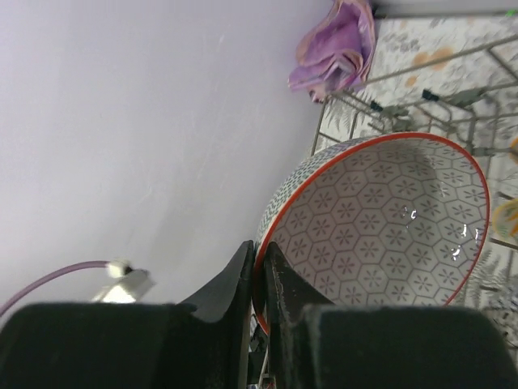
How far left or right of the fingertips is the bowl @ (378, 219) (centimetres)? 6.6 to the right
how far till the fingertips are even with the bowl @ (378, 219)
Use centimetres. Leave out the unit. 2.1
